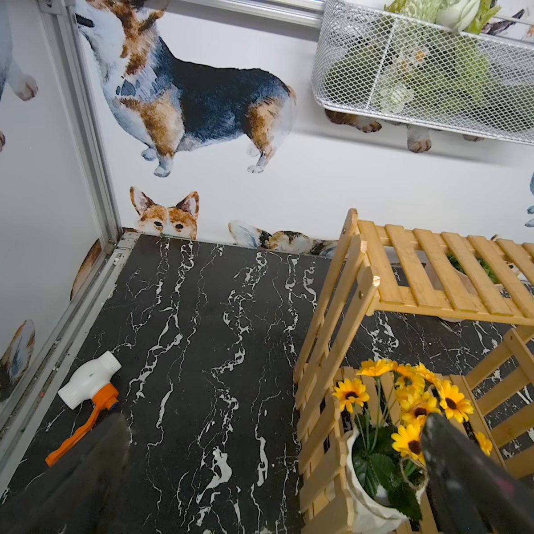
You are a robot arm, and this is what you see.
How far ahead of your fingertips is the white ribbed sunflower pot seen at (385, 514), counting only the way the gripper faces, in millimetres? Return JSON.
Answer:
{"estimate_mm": 86}
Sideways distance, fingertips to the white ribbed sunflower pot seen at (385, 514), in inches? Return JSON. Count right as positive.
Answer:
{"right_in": 4.0}
